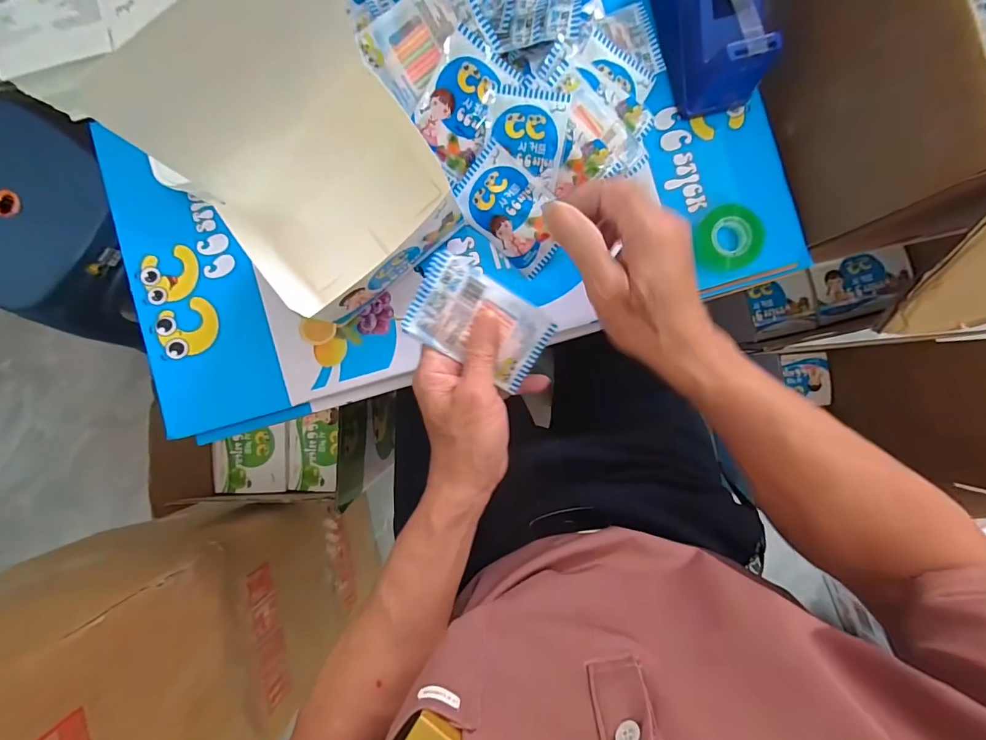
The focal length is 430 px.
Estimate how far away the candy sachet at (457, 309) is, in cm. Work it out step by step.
Opposite edges: (423, 264), (548, 344)
Actual size ≈ 11.1 cm
Apparent size = √((548 − 423)² + (344 − 264)²) = 148 px
Depth = focal length × actual size ÷ apparent size = 430 × 11.1 ÷ 148 = 32.2 cm
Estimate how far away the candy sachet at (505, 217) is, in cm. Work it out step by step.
Opposite edges: (464, 175), (552, 255)
Actual size ≈ 10.2 cm
Apparent size = √((552 − 464)² + (255 − 175)²) = 119 px
Depth = focal length × actual size ÷ apparent size = 430 × 10.2 ÷ 119 = 36.9 cm
